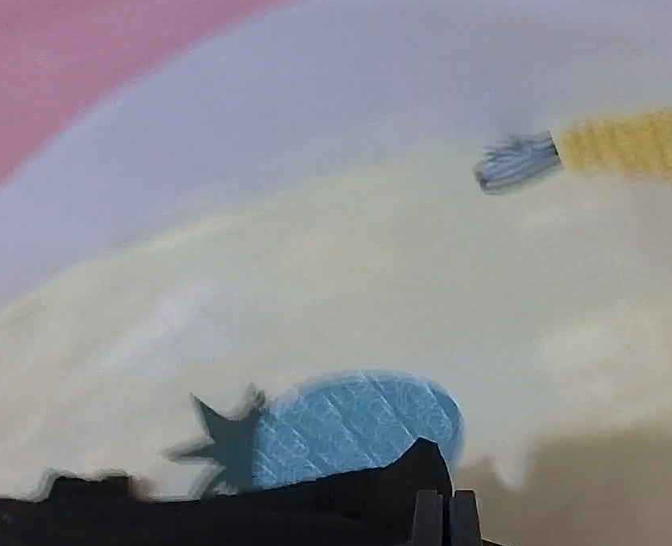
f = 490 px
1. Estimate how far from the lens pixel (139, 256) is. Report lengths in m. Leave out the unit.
0.436
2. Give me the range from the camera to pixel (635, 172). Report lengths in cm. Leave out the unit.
28.3
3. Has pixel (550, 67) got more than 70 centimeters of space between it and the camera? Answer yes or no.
no
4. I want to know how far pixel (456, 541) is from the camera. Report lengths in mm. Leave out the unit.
89
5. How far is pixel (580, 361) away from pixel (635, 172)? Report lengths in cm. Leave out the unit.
16.1
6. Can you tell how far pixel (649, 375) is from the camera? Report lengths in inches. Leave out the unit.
7.2
